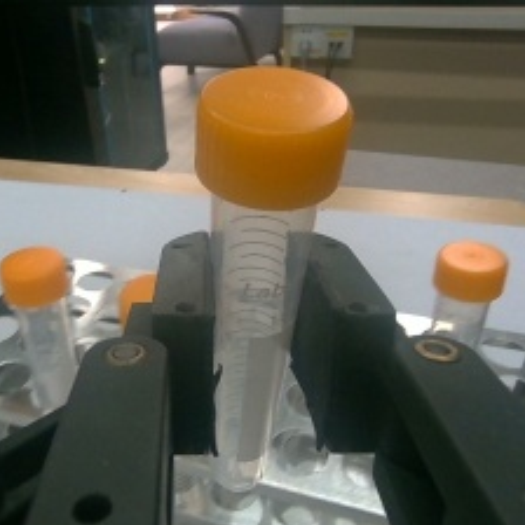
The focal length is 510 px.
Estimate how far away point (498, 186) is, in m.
2.031
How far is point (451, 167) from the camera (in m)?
2.191
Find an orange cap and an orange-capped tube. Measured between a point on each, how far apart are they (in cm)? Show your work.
Orange cap: pixel (275, 113), depth ≈ 5.7 cm
Orange-capped tube: pixel (472, 263), depth ≈ 15.7 cm
Offset in the image plane ≈ 7.4 cm
Depth offset = 15.7 - 5.7 = 10.0 cm
Distance = sqrt(offset in the image plane^2 + depth offset^2) = sqrt(7.4^2 + 10.0^2) = 12.4 cm
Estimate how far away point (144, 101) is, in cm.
197.4
